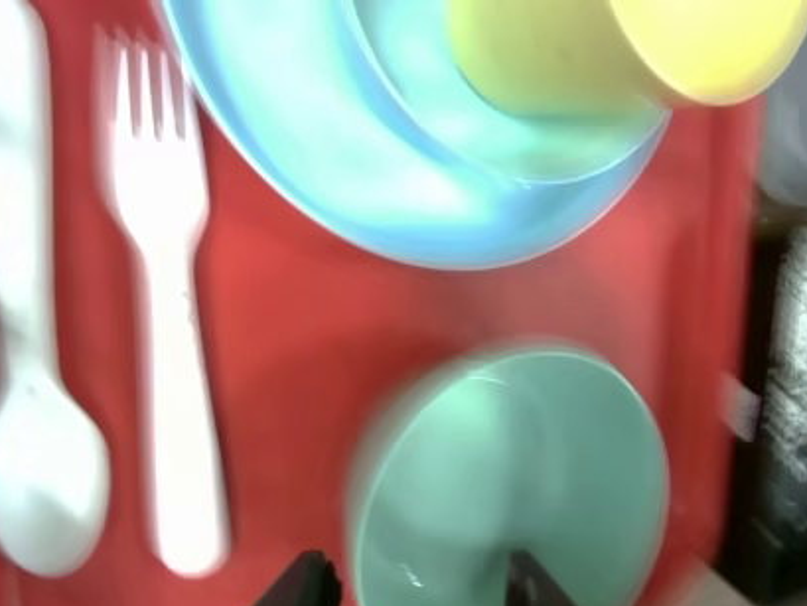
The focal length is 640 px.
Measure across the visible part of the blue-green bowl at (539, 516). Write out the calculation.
True size ≈ 12.1 cm
Edge pixels: (358, 601), (654, 424)
Apparent size = √((654 − 358)² + (601 − 424)²) = 345 px
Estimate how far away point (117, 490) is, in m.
0.200
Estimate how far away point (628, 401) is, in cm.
22.8
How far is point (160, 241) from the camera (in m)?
0.193
